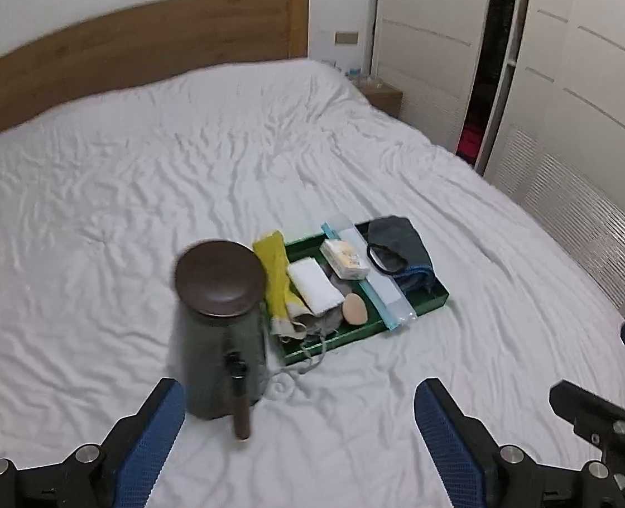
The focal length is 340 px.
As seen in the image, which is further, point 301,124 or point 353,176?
point 301,124

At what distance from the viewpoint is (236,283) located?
0.298 metres

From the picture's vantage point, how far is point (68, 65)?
1101mm

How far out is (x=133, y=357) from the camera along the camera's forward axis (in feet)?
1.459

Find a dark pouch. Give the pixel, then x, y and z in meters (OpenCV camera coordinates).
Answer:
(398, 246), at (0.146, -0.015, 0.572)

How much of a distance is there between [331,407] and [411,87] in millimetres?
1836

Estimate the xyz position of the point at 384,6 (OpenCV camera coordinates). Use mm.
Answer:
(440, -1484, 1611)

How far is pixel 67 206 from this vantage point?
2.356 ft

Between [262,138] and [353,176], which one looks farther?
[262,138]

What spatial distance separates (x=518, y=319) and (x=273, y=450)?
1.535 ft

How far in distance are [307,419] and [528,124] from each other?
1502 millimetres

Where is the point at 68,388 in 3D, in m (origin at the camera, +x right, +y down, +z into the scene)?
(-0.370, 0.193, 0.391)

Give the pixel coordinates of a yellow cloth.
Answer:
[273,273]

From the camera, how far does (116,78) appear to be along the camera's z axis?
1.278 m

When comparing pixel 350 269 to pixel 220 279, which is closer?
pixel 220 279

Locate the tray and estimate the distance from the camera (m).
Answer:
(434, 301), 0.532 m

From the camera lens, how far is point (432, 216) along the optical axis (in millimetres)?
717

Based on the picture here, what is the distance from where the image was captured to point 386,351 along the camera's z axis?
48.4 centimetres

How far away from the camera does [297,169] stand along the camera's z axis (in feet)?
2.740

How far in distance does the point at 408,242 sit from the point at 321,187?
0.911ft
